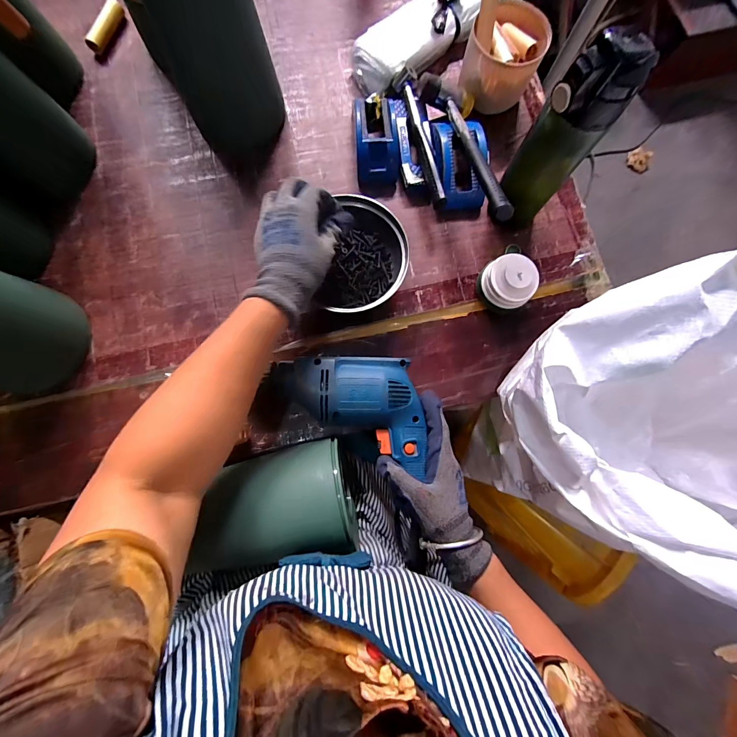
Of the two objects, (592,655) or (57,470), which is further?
(592,655)

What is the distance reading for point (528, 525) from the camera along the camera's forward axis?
57.6cm

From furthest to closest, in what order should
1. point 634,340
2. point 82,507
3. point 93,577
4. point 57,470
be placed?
1. point 57,470
2. point 634,340
3. point 82,507
4. point 93,577

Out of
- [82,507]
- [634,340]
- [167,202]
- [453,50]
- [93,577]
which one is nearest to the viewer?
[93,577]

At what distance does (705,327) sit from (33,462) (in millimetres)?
714

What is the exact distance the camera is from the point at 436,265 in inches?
19.05

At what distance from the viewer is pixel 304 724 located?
0.157 metres

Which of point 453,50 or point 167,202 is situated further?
point 453,50

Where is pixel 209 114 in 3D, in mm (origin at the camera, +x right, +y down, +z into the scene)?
(-217, -347, 463)

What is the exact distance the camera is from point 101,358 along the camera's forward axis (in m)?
0.443

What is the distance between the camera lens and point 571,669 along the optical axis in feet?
0.775

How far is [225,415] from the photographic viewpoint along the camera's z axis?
0.984 feet

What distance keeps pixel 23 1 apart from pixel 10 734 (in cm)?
71.9

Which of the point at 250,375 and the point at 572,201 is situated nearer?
the point at 250,375

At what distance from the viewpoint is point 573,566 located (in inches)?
21.09

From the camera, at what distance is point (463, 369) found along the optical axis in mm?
461

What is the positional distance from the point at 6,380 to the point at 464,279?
0.666 metres

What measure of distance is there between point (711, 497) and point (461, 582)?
0.842 feet

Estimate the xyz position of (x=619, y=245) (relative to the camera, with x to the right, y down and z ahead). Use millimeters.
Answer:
(1121, -551, 1515)

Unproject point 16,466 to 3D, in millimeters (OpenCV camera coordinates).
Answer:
(-433, 120, 417)

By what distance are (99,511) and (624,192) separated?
6.461 ft

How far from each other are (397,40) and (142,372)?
1.978 feet

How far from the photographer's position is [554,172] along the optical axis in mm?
401
